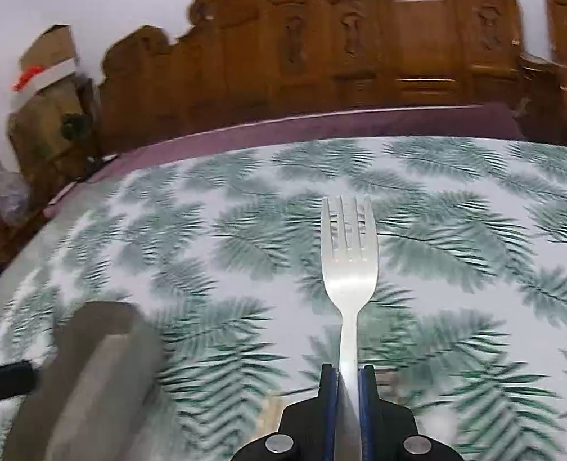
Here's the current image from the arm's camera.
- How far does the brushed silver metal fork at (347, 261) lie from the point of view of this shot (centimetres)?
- Roughly 15.4 centimetres.
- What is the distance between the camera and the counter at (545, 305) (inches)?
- Roughly 9.1 inches.
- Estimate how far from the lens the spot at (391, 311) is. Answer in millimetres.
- Roughly 282 millimetres.
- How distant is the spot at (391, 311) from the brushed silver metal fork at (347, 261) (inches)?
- Roughly 6.0 inches.
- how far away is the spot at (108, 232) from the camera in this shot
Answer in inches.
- Roughly 24.5 inches.
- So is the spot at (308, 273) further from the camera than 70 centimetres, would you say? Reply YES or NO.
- NO.
